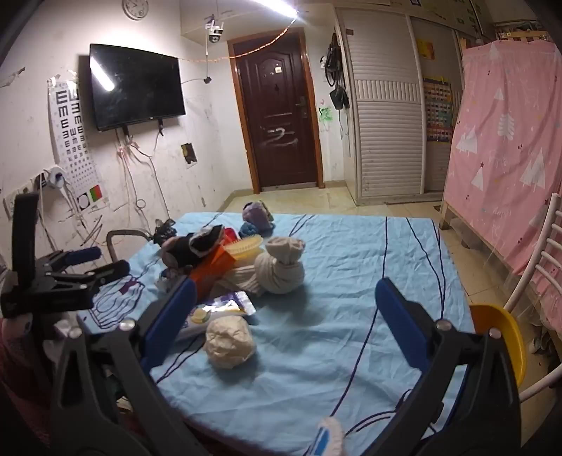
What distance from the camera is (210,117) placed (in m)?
2.228

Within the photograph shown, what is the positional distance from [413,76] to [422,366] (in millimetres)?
2291

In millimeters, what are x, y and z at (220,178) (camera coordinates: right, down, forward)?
(-773, -511, 2491)

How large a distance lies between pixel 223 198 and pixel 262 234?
7.422ft

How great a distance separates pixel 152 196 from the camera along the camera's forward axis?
128.9 centimetres

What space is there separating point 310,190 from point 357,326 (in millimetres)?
2521

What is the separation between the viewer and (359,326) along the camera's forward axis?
0.656 feet

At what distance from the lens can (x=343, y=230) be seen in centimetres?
37.0

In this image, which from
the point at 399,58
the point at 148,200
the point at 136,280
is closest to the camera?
the point at 136,280

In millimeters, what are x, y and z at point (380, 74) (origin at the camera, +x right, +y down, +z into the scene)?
(871, -1325, 1483)

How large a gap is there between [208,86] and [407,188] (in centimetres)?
252.5

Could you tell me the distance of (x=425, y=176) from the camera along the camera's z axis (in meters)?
1.916

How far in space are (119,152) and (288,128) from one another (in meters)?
1.939

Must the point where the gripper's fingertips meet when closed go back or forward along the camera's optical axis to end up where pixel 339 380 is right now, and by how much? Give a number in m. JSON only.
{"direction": "forward", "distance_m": 0.020}

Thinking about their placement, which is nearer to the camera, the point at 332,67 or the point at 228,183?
the point at 332,67

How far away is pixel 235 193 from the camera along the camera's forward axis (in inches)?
111.68

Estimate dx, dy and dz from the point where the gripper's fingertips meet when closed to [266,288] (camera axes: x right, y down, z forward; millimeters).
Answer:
(-24, 46, 124)

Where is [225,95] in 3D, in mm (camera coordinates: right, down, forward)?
(-719, -1532, 2248)

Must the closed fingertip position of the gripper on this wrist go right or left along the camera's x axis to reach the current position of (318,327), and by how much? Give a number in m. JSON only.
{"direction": "right", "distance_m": 0.035}

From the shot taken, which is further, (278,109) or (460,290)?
(278,109)

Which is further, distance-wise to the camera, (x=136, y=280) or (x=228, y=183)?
(x=228, y=183)

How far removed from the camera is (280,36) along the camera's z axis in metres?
1.869

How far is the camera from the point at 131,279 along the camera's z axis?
31.1 cm

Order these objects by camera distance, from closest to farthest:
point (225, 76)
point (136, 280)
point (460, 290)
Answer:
point (460, 290), point (136, 280), point (225, 76)

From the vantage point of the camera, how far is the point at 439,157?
1.796 m

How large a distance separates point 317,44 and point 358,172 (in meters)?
1.608

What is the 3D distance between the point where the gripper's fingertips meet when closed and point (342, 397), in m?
0.124
